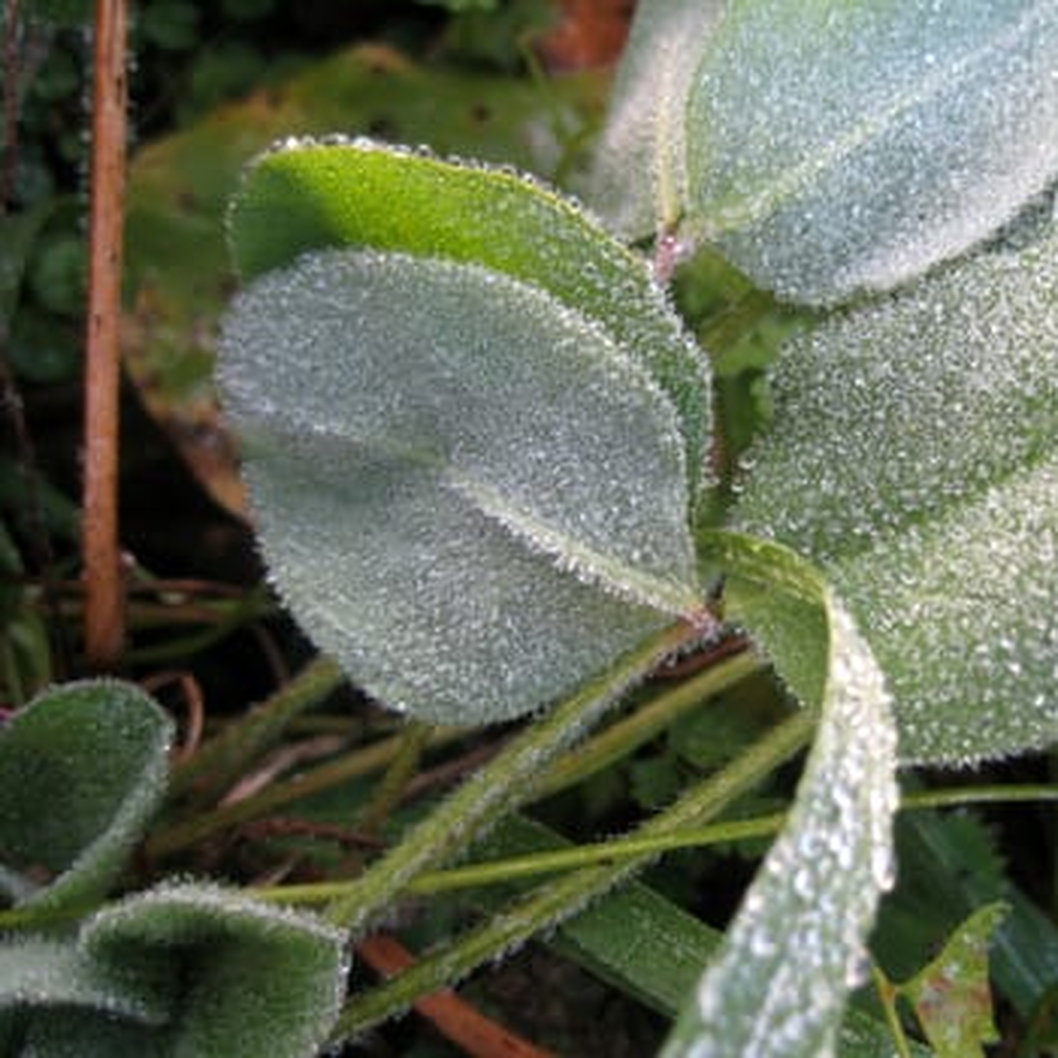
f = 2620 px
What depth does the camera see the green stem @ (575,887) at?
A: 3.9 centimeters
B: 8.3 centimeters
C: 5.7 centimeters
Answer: B
